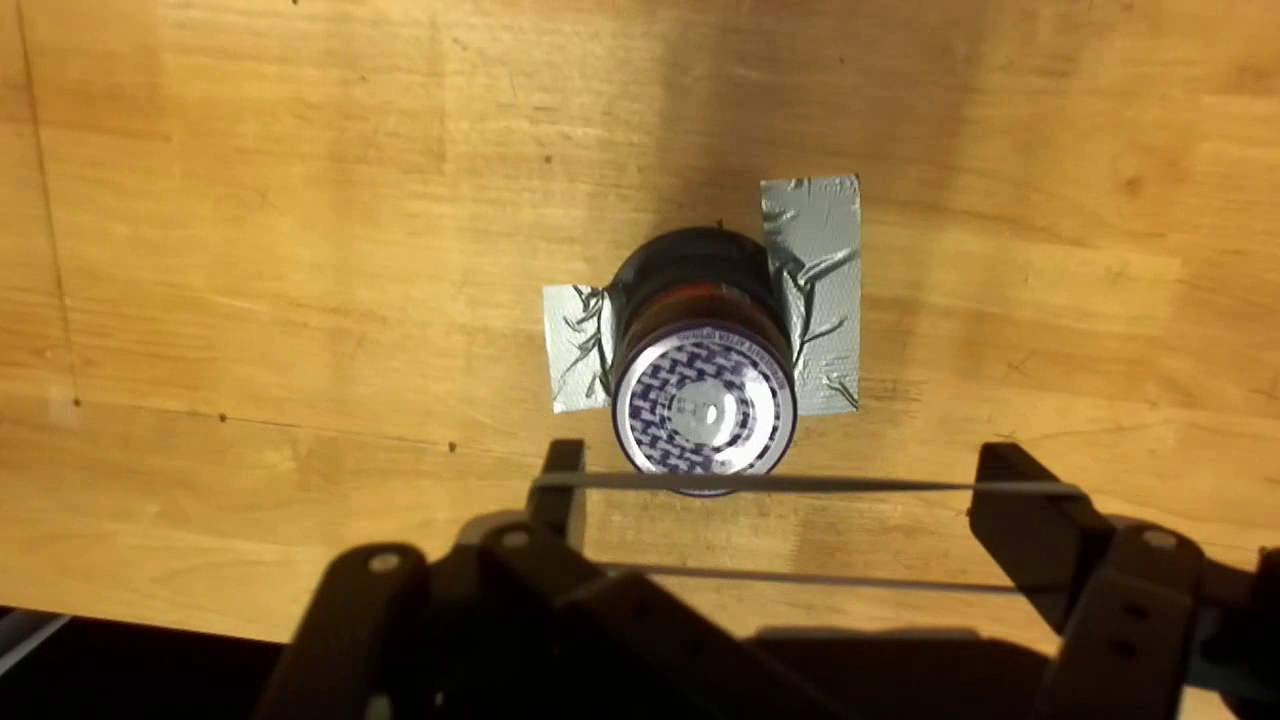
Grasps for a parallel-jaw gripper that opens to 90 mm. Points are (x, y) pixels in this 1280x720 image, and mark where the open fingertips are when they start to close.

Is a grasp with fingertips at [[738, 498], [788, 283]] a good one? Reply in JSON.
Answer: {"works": true}

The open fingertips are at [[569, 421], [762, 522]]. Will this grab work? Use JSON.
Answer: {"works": false, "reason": "slips"}

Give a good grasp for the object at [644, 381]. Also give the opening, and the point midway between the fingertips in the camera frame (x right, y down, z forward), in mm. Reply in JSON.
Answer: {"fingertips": [[601, 351], [807, 445]], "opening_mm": 89, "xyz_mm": [24, 13, 285]}

